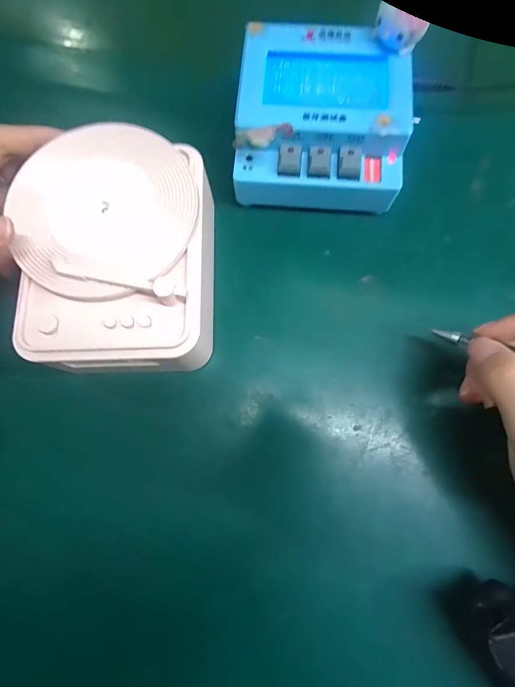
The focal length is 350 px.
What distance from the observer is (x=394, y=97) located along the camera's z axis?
0.20m

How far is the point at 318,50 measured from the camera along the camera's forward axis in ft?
0.70

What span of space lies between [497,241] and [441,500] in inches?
6.64

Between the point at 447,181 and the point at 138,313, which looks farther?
the point at 447,181

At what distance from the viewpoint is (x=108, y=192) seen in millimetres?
190

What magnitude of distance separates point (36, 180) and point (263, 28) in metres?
0.16

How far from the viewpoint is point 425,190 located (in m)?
0.23

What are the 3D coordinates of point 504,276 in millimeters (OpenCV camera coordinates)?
(156, -42, 221)

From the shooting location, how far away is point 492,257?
22.6 centimetres

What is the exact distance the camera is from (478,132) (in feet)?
0.80

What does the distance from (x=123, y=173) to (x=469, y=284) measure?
217mm

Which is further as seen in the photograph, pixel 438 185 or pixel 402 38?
pixel 438 185

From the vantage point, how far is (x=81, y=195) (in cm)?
19.0

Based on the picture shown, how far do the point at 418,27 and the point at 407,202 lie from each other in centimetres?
8.9

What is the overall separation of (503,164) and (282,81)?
16.0cm

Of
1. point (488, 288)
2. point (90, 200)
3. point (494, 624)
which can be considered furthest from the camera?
point (488, 288)

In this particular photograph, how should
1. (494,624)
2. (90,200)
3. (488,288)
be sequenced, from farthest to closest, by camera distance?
(488,288) > (90,200) > (494,624)

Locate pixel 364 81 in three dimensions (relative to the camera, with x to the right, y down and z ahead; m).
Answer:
(0.063, -0.153, 0.206)

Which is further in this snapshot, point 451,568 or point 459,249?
point 459,249

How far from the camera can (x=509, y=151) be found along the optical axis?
241 mm

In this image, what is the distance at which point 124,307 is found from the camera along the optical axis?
0.18m

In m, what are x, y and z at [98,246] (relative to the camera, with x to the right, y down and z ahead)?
(-0.083, -0.051, 0.184)

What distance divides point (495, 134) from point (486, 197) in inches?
1.94
